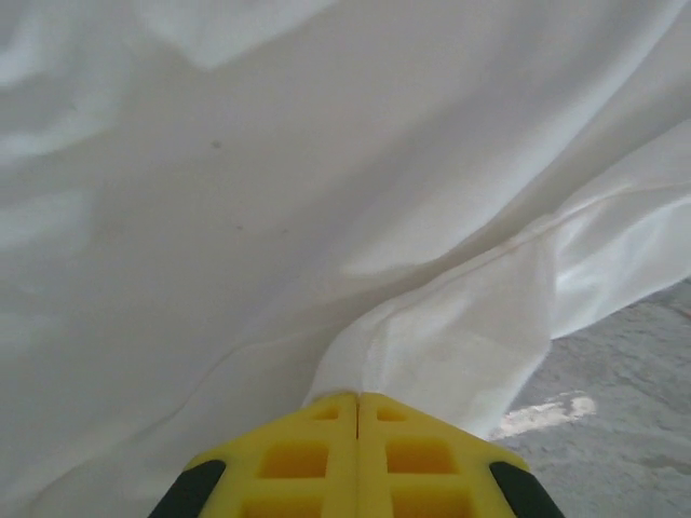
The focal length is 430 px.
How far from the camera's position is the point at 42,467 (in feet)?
0.439

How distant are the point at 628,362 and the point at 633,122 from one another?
9.0 centimetres

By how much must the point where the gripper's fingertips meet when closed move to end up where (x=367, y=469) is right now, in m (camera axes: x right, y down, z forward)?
(0.001, -0.005, -0.032)

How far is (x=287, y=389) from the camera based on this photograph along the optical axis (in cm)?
14.3

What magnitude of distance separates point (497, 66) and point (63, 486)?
204 mm

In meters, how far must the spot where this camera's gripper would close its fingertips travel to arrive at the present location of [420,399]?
0.050

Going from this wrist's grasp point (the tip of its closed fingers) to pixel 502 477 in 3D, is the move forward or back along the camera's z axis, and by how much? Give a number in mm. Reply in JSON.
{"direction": "back", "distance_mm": 34}

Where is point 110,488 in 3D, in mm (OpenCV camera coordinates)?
(-78, 74, 136)

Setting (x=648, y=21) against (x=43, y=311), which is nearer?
(x=43, y=311)

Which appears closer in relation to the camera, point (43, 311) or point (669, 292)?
point (43, 311)

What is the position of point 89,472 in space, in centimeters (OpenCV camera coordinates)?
(-8.5, 6.9, 13.6)

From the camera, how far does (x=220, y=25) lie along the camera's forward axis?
0.140m

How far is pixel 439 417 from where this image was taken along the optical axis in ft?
0.453

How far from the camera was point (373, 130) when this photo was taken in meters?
0.146

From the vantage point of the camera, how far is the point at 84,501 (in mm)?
135

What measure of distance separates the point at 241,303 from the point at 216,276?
1.2 cm

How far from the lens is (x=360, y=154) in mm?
146

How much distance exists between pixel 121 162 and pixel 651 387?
0.677ft

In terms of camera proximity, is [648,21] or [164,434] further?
[648,21]

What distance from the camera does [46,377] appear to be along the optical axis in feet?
0.440

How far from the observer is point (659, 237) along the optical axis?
0.152 metres

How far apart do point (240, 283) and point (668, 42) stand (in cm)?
18.3

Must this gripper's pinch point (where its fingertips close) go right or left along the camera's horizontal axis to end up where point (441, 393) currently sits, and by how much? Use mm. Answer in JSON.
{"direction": "right", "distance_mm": 28}

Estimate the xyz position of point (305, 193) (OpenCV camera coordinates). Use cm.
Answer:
(-1.5, -2.2, 14.4)

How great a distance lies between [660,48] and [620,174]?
0.055 m
